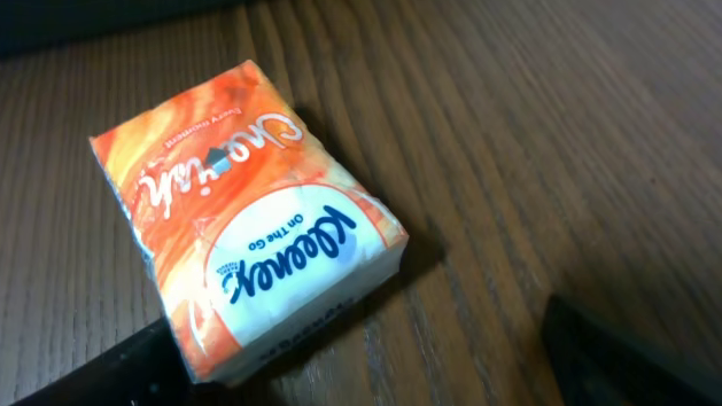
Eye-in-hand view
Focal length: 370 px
**Question:** Determine whether the spot at <286, 48> is positioned at a distance of less than 7 centimeters from the camera. Answer yes or no.
**Answer:** No

**Question:** What distance separates the spot at <94, 208> from the camera?
**Answer:** 11.9 centimeters

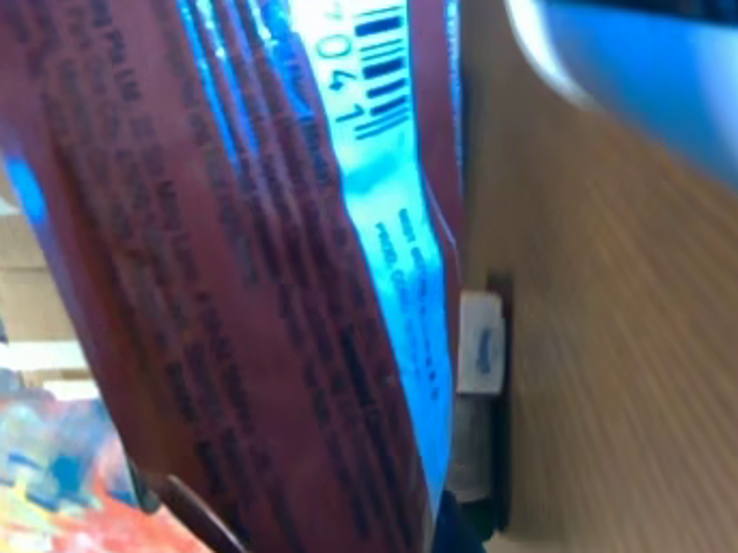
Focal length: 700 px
**Question:** Determine whether the spot at <480, 457> is positioned at a distance of less than 90 centimeters from the camera. Answer yes or no.
**Answer:** Yes

**Question:** What distance separates the spot at <534, 478> from the camera?
**Answer:** 31.2 centimeters

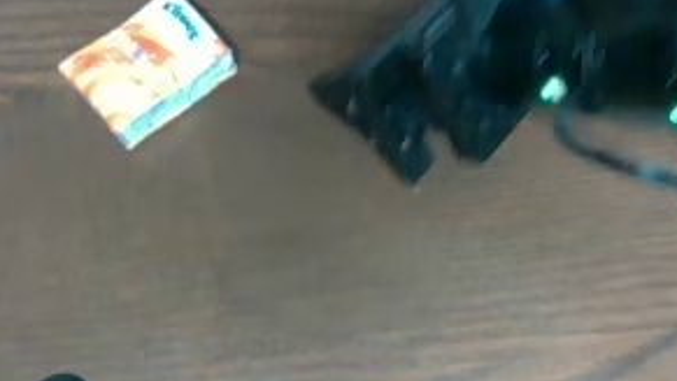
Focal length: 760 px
**Question:** Determine whether the spot at <47, 254> is positioned at a distance of less than 20 centimeters from the camera. Answer yes or no.
**Answer:** No

**Question:** What distance separates the spot at <119, 268> from the camera?
**Answer:** 40.7 centimeters

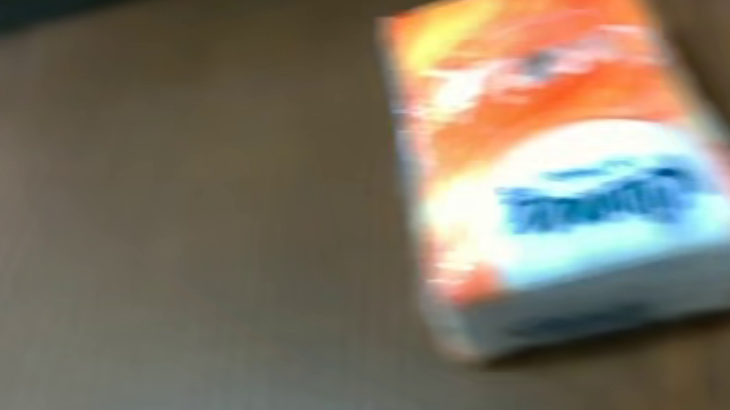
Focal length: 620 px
**Question:** Determine whether the spot at <339, 144> is positioned at a distance of less than 30 centimeters from the camera. Answer yes or no.
**Answer:** Yes

**Question:** What distance separates the spot at <314, 44> from the camera?
**Answer:** 19.0 centimeters

